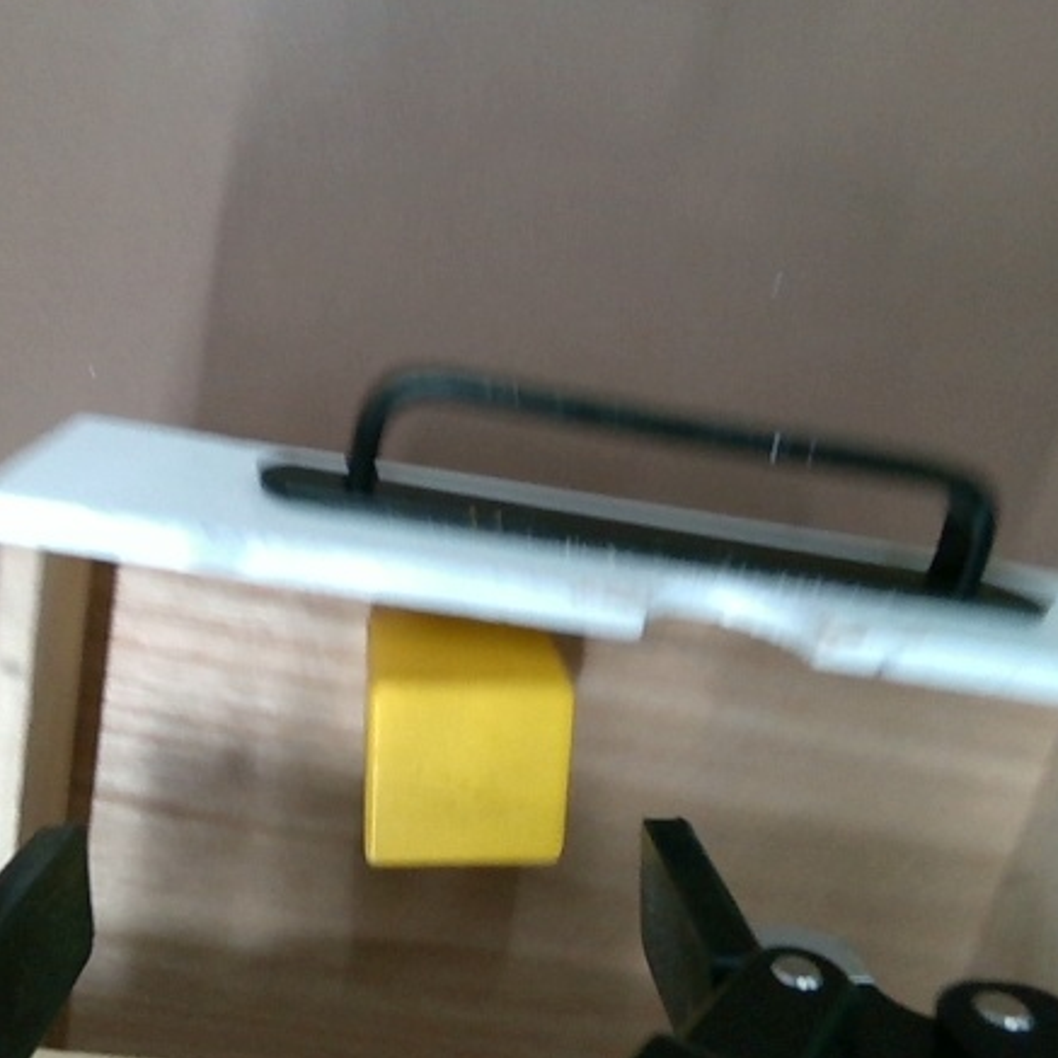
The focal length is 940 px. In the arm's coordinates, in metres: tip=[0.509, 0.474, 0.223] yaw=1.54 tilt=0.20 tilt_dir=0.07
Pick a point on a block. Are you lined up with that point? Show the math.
Block: at (470, 737)
Going straight down, the gripper lands at: (373, 660)
Error right in the image ≈ 0.024 m
Error up in the image ≈ -0.017 m
Image right, in the arm's axes = (cos(yaw), sin(yaw)) = (cos(1.54), sin(1.54)) = (0.031, 1.000)
Image up, in the arm's axes = (-sin(yaw), cos(yaw)) = (-1.000, 0.031)
Move = error right × image right + error up × image up = 0.024 × (0.031, 1.000) + (-0.017) × (-1.000, 0.031) = (0.018, 0.023) m
New position = tip + move = (0.509, 0.474) + (0.018, 0.023) = (0.527, 0.497) m
Distance to move = √(0.018² + 0.023²) = 0.029 m
Lined up (within 0.02 m)? 0.029 ≥ 0.02, so no
